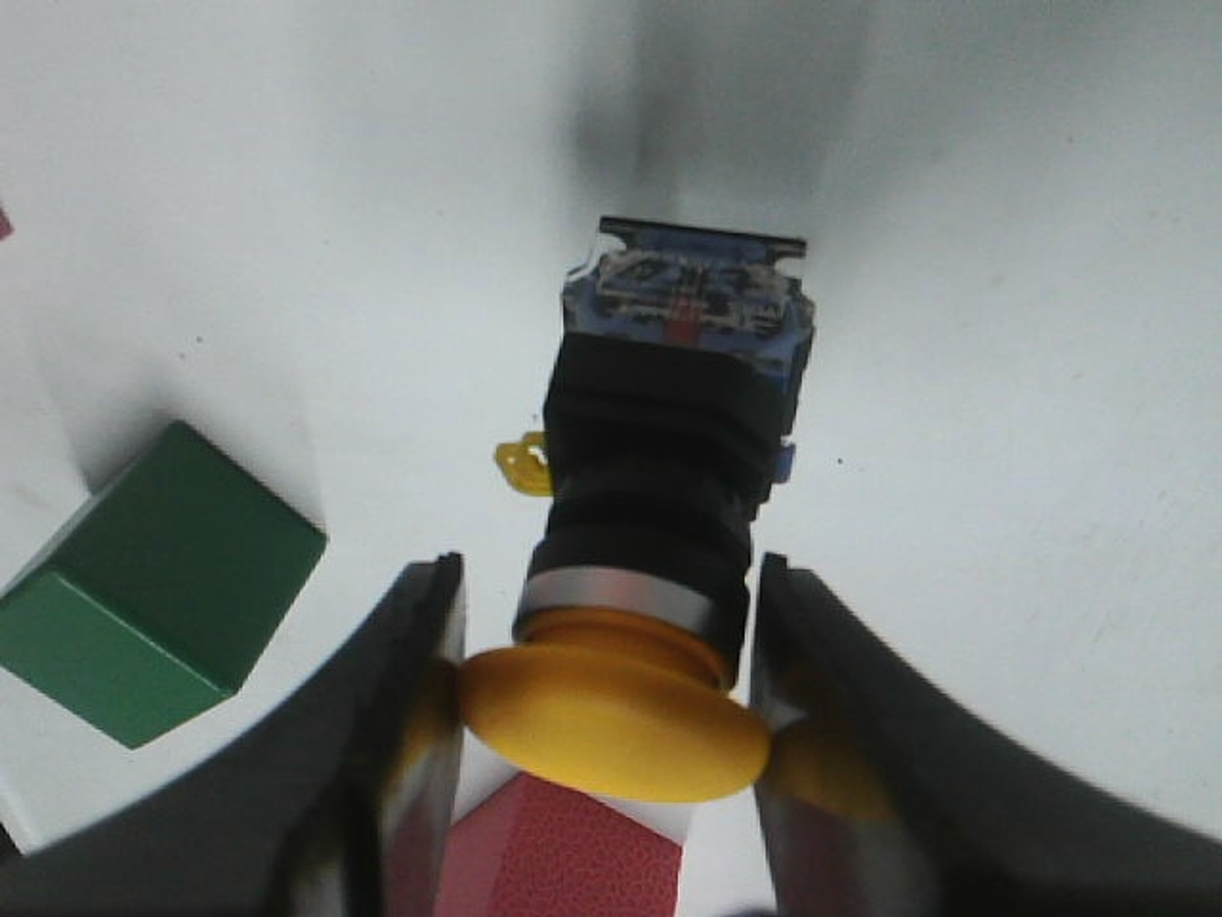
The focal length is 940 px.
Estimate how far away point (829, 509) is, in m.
0.19
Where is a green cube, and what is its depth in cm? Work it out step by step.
Position in the image: (149, 606)
Opposite edges: (69, 524), (250, 670)
Size in pixels = √((250 - 69)² + (670 - 524)²) = 233 px
Physical size ≈ 4.8 cm
Distance from the camera = focal length · physical size / size in pixels = 940 · 4.8 / 233 = 19.4 cm
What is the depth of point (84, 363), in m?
0.20
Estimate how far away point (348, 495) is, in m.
0.21
